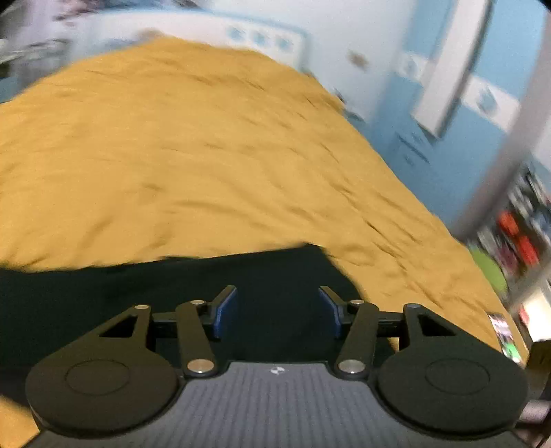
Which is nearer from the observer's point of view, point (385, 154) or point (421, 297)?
point (421, 297)

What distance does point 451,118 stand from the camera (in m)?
1.25

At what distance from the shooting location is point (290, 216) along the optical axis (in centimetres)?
42.6

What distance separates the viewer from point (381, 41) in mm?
1645

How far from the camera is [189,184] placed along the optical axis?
1.465 feet

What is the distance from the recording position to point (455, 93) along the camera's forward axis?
117.3cm

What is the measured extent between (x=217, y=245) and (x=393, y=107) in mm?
2111

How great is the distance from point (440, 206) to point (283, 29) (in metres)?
1.71

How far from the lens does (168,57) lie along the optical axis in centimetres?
110.6

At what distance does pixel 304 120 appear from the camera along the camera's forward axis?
92.9cm

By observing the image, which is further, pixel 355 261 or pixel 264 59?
pixel 264 59

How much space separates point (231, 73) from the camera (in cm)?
118.0

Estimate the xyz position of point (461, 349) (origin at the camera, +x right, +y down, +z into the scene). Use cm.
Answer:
(5.5, 3.7, 5.8)

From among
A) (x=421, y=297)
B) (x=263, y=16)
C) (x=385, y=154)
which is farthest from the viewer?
(x=385, y=154)

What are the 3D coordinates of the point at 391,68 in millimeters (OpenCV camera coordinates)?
(999, -1424, 1823)

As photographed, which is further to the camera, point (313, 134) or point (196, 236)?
point (313, 134)

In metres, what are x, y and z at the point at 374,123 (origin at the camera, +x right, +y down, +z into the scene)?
(0.884, -0.973, 2.166)

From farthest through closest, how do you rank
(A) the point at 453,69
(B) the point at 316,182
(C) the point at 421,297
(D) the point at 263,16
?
(D) the point at 263,16 > (A) the point at 453,69 > (B) the point at 316,182 > (C) the point at 421,297

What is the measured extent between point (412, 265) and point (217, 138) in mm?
538

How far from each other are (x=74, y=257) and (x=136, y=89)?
0.91 meters

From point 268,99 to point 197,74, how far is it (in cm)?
42.7

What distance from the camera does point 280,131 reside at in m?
0.76

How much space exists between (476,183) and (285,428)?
1591 mm
